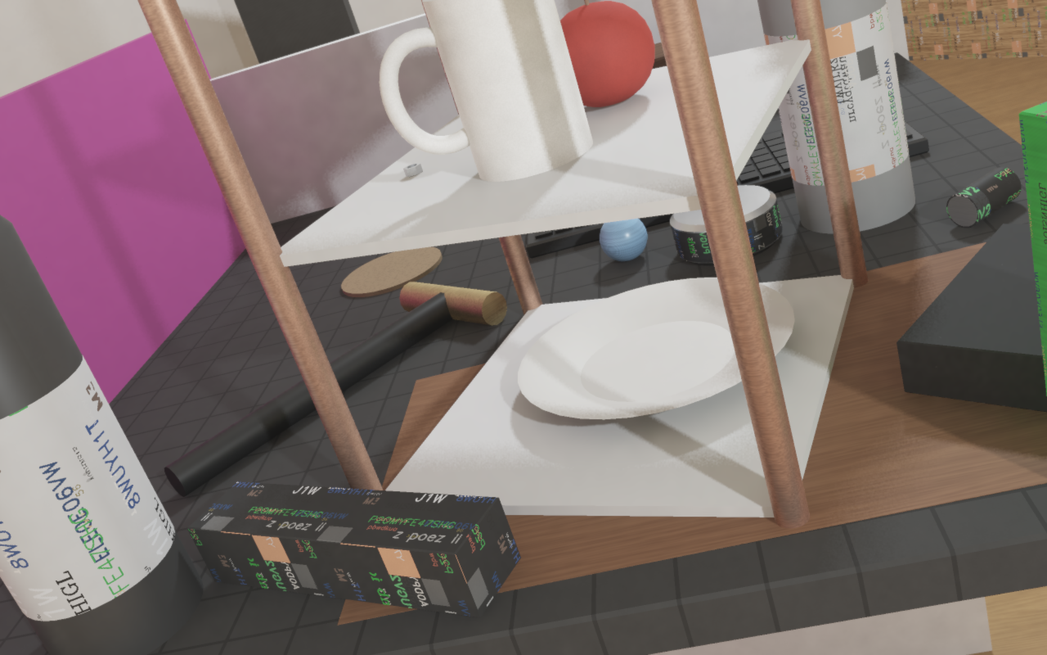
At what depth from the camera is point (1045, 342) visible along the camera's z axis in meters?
0.44

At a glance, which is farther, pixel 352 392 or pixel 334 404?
pixel 352 392

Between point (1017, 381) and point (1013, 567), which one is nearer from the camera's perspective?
point (1013, 567)

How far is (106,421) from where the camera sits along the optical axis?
1.775 ft

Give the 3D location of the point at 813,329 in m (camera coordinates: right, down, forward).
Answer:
(0.183, 0.001, 0.645)

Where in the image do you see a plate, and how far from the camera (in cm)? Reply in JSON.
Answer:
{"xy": [642, 351], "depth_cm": 67.8}

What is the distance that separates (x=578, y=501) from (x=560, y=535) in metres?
0.02

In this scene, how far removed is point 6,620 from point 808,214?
2.059ft

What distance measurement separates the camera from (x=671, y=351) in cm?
66.6

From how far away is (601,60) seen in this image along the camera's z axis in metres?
0.59

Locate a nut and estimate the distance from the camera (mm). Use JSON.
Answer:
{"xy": [413, 169], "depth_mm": 610}

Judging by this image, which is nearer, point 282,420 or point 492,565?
point 492,565

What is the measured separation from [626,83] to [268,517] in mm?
322

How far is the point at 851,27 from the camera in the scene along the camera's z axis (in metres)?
0.71

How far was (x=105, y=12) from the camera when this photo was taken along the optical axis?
2.87 metres

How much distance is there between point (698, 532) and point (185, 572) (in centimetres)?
29.0

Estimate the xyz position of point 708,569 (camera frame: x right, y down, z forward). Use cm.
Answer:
(8.8, 11.4, 48.3)

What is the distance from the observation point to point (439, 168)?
0.61m

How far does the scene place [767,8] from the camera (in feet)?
2.40
